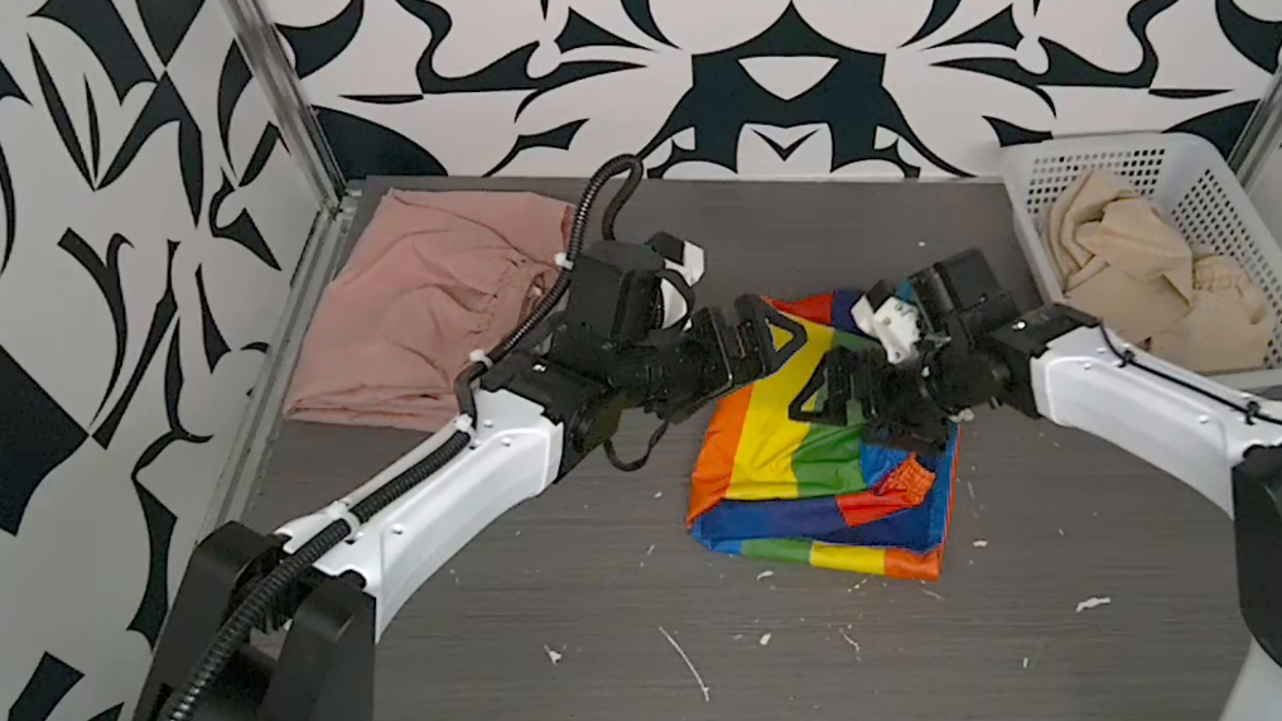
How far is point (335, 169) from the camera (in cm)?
125.8
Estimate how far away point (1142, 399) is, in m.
0.592
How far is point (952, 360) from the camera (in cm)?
78.2
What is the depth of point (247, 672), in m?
0.460
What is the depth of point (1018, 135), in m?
1.228
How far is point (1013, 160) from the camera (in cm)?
115.4
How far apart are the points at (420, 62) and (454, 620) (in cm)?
64.3
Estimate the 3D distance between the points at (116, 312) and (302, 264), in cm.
36.2
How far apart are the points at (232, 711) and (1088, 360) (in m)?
0.528
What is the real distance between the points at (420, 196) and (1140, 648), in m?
0.947
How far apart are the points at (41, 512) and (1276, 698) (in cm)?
89.8
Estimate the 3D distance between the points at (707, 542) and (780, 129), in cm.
54.9
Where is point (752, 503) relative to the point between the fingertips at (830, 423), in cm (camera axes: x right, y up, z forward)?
-7.4, -7.7, 0.6
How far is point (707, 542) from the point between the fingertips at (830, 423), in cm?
16.7
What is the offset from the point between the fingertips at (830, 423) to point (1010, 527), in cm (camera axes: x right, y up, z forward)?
17.8, -10.6, 2.8
